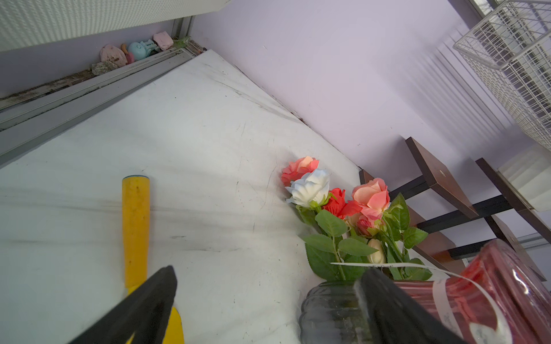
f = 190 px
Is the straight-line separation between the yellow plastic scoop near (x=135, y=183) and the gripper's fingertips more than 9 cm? yes
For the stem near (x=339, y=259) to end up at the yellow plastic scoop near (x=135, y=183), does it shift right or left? left
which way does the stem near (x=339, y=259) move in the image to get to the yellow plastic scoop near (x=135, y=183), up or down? up
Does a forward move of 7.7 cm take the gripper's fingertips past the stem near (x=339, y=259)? no
